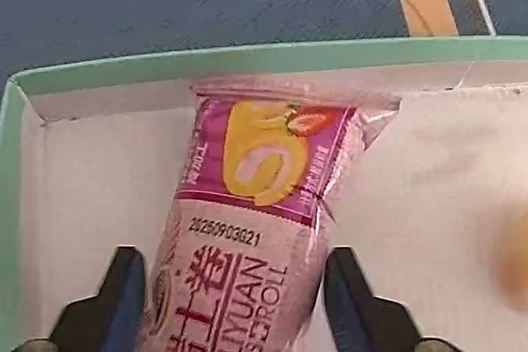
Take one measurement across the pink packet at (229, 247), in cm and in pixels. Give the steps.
Real size ≈ 4.0 cm
Edge pixels: (166, 230), (321, 272)
Size in pixels = √((321 − 166)² + (272 − 230)²) = 161 px
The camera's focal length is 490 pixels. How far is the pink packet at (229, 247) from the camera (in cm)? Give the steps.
Distance from the camera = focal length × real size ÷ size in pixels = 490 × 4.0 ÷ 161 = 12.2 cm
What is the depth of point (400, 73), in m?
0.17
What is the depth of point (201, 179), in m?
0.12
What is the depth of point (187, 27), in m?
0.19
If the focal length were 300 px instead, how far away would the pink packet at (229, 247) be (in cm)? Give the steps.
Distance from the camera = focal length × real size ÷ size in pixels = 300 × 4.0 ÷ 161 = 7.5 cm
